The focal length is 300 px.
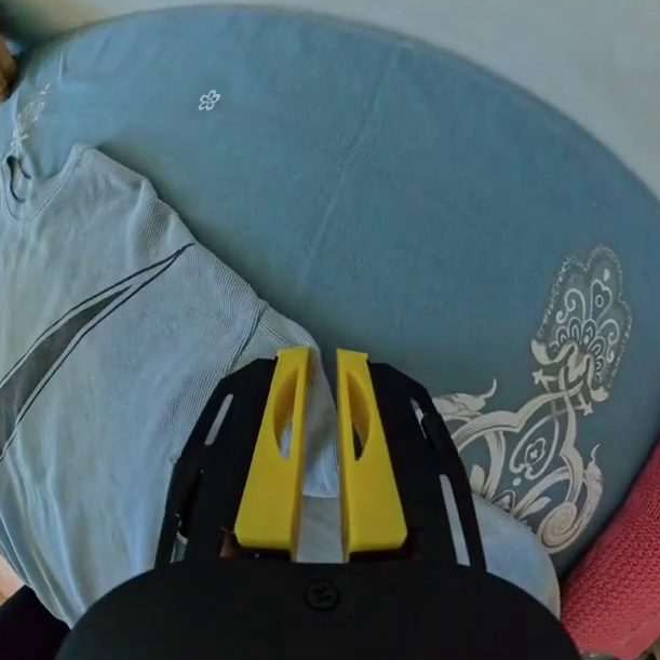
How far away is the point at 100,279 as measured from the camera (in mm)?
255

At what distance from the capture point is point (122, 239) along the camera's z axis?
253 millimetres

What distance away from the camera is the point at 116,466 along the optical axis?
0.842 feet

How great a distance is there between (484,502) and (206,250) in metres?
0.331

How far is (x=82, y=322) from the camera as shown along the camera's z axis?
25.7cm

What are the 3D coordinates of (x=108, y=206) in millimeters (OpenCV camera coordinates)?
(-225, -134, 253)

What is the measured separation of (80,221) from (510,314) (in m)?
0.435

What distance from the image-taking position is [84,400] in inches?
10.22

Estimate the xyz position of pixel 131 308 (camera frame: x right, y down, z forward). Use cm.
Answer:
(-18.7, -2.5, 25.2)

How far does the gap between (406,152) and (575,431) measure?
296 millimetres

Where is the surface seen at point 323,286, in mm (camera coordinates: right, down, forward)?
(-5, -34, 241)

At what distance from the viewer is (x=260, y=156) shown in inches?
9.47

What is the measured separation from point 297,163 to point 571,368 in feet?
0.987

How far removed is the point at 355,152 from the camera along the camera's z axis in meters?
0.234

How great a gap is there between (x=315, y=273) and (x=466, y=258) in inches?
4.80

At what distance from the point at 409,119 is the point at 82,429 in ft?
1.489

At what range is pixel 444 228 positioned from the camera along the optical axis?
23.1 cm

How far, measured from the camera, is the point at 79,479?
0.265 m
